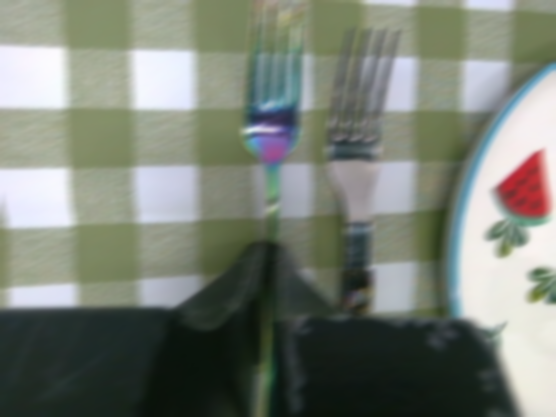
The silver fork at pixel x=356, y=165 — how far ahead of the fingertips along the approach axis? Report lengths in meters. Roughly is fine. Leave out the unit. 0.03
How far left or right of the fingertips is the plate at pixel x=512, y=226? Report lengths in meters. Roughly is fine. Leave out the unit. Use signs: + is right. +0.12
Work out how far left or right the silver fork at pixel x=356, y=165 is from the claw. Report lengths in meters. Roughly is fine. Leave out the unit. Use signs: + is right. +0.04
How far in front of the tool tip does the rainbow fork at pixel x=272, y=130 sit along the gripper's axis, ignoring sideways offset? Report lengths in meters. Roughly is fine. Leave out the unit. 0.04
